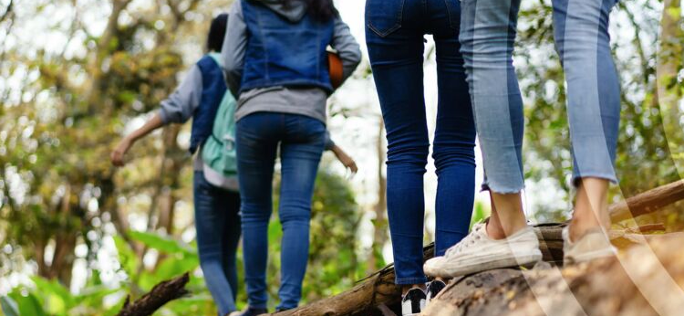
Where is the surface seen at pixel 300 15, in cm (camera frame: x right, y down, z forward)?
(-20, -67, 401)

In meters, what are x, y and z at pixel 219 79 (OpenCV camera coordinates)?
(-0.69, -0.44, 4.75)

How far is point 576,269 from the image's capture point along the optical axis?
1.57m

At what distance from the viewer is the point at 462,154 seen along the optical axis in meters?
2.60

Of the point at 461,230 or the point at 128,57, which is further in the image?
the point at 128,57

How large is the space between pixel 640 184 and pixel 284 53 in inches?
116

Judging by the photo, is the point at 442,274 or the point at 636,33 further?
the point at 636,33

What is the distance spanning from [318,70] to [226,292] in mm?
1340

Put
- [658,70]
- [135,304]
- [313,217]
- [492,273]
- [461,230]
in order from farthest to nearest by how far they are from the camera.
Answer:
1. [313,217]
2. [658,70]
3. [135,304]
4. [461,230]
5. [492,273]

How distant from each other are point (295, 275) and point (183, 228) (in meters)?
17.3

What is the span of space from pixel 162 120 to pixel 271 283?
3494 mm

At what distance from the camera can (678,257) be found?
55.4 inches

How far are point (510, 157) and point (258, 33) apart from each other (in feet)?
7.35

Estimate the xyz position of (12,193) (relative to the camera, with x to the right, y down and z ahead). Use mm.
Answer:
(-4787, 508, 12485)

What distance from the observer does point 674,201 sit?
9.86 ft

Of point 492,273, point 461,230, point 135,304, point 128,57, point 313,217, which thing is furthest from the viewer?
point 128,57

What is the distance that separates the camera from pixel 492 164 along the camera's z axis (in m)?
1.95

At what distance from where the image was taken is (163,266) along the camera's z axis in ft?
25.1

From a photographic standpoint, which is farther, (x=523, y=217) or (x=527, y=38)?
(x=527, y=38)

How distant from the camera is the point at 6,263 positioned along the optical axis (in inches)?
509

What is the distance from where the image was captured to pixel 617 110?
1845 mm

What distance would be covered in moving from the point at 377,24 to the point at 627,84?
3648mm

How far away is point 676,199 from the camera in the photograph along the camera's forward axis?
2969mm
